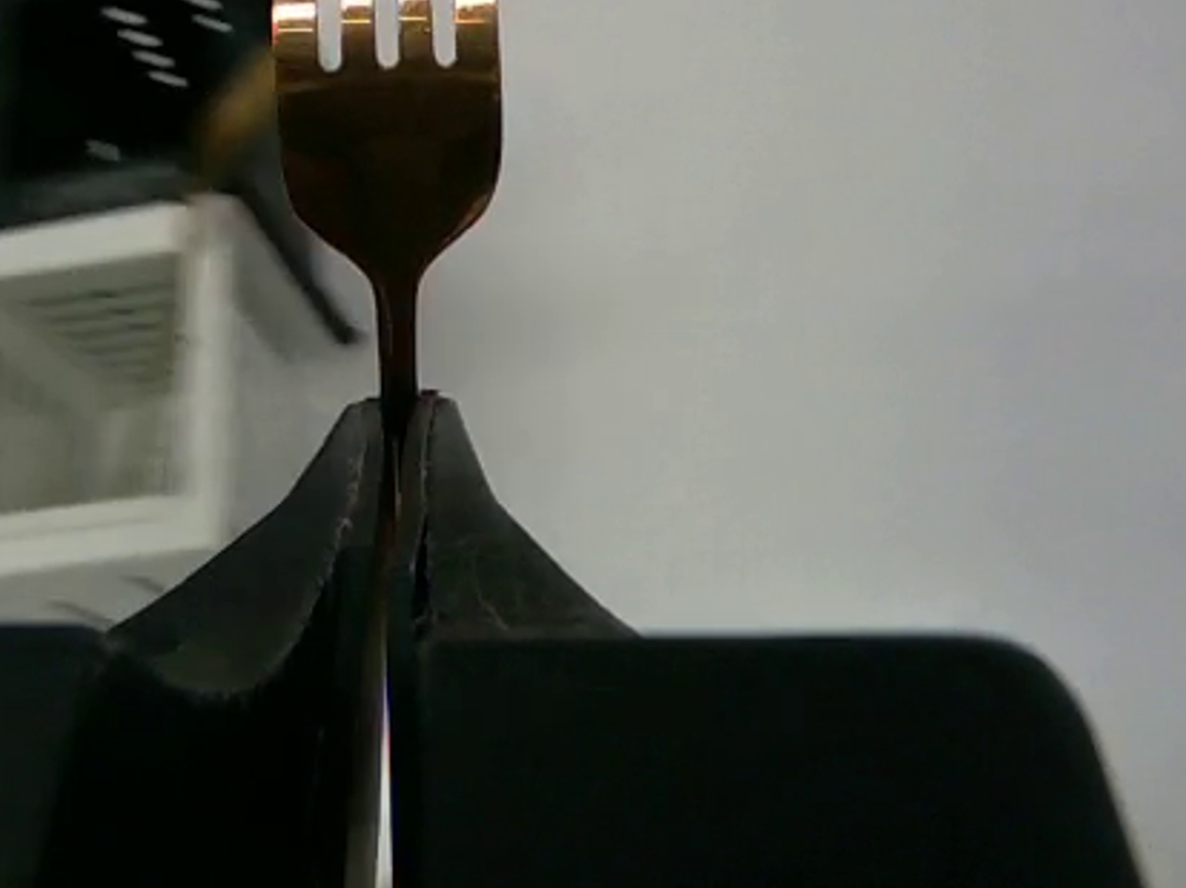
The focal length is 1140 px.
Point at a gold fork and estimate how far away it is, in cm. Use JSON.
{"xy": [391, 147], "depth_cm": 12.7}
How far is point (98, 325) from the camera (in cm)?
36.5
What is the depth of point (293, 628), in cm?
7.6
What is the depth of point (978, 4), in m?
0.463
